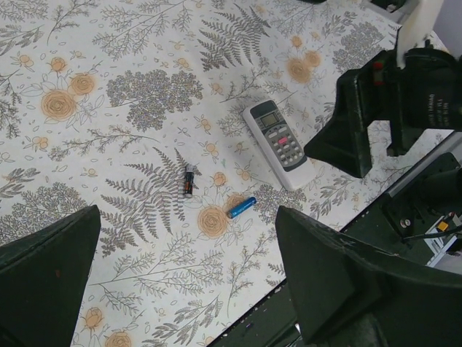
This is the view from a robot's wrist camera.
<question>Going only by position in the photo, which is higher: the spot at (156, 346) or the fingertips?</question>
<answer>the fingertips</answer>
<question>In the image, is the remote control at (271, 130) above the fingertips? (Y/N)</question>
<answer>Y</answer>
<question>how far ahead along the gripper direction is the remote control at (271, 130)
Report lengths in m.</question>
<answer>0.248 metres</answer>
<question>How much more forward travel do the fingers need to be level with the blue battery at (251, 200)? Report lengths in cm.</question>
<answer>15.6 centimetres</answer>
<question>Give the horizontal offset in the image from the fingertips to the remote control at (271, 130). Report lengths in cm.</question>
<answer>right 11.2 centimetres</answer>
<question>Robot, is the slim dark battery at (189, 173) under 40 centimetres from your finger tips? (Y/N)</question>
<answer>Y</answer>
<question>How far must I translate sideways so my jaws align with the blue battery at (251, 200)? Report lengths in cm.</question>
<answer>right 7.9 centimetres</answer>
